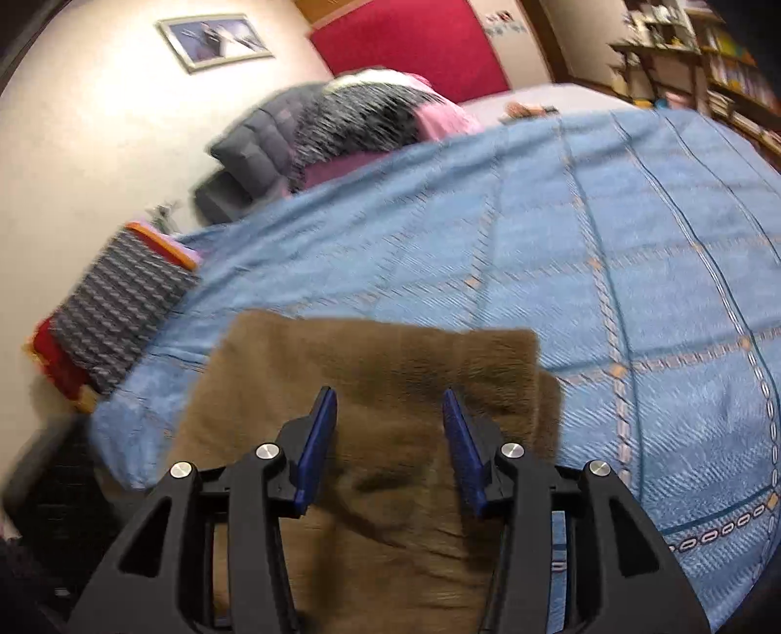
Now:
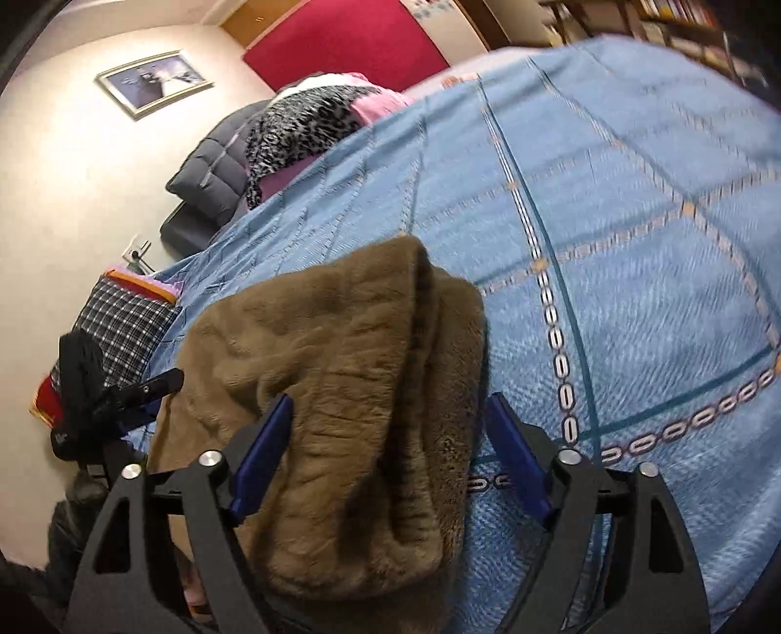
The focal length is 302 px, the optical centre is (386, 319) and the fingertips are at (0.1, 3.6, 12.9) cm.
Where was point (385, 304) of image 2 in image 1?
[510, 416]
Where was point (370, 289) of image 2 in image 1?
[493, 396]
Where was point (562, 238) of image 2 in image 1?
[639, 345]
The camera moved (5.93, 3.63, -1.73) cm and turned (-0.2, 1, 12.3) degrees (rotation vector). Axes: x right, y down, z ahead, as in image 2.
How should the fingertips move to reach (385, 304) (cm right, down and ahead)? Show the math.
Match in image 1: (510, 416)
Lens distortion: too large to triangulate
Depth ≈ 13.4 cm
Right of the camera = (x - centre x) * depth / focal length = (385 - 386) * 13.4 / 302 = 0.0 cm
Down from the camera = (y - centre y) * depth / focal length = (304 - 319) * 13.4 / 302 = -0.7 cm
Offset = (right, down, depth) - fingertips = (0.0, -0.7, 13.4) - (0.1, 3.6, 12.9) = (-0.1, -4.3, 0.5) cm
Between the fingers? no
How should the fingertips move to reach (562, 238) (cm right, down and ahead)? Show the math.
Match in image 1: (639, 345)
Lens distortion: too large to triangulate
Depth ≈ 18.4 cm
Right of the camera ≈ 12.6 cm
Down from the camera ≈ -5.8 cm
Offset = (right, down, depth) - fingertips = (12.6, -5.8, 18.4) - (0.1, 3.6, 12.9) = (12.5, -9.4, 5.5) cm
Between the fingers? no
